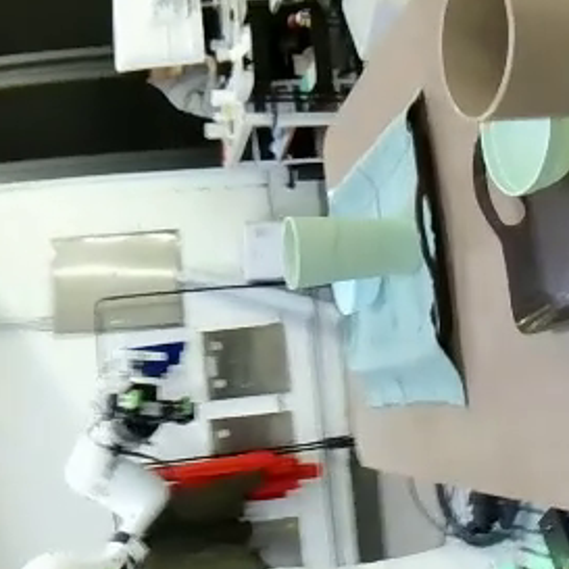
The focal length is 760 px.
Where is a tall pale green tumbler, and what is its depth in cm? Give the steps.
Pixel: (324, 251)
Edges: (352, 219), (352, 278)
Apparent size = 278 - 219 = 59 px
True size ≈ 6.8 cm
Distance from the camera = focal length * true size / apparent size = 760 * 6.8 / 59 = 87.6 cm
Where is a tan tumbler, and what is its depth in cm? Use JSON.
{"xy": [532, 46], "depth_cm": 33.0}
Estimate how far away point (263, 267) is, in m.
4.419
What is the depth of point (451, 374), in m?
0.850
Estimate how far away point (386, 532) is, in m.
4.142
